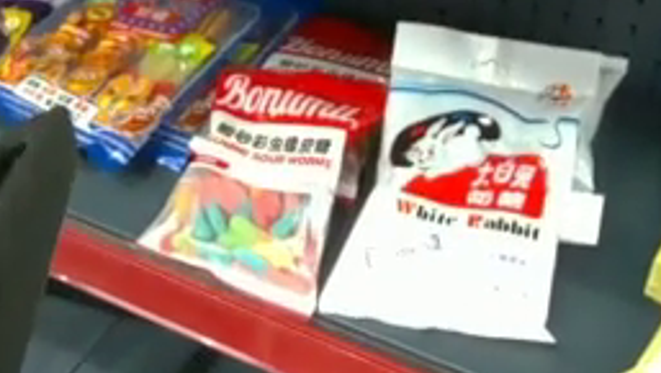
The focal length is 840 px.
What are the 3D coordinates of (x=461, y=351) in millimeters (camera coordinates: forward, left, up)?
(491, -76, -95)

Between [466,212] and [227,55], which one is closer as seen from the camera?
[466,212]

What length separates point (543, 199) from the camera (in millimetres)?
517

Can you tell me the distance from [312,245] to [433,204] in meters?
0.079

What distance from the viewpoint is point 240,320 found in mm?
523

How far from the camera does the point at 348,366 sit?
50.6 centimetres

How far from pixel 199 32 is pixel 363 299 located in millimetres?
272

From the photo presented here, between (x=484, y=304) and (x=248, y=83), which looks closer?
(x=484, y=304)

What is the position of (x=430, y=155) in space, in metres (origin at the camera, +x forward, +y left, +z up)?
(0.541, -0.065, 0.020)

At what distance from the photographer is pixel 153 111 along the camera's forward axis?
0.602m

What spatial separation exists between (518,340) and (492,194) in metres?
0.090

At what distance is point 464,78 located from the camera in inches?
22.94

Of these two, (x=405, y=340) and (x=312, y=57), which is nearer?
(x=405, y=340)

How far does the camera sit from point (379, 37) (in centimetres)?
69.2

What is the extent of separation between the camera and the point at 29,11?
0.718 metres

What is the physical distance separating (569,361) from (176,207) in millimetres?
264

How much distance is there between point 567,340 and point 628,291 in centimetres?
5.6

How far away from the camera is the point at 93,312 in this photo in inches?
39.01

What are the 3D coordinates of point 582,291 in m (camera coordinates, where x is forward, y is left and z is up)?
(0.517, -0.154, -0.064)

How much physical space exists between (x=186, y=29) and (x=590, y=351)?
15.10 inches

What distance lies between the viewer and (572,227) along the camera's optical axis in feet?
1.726
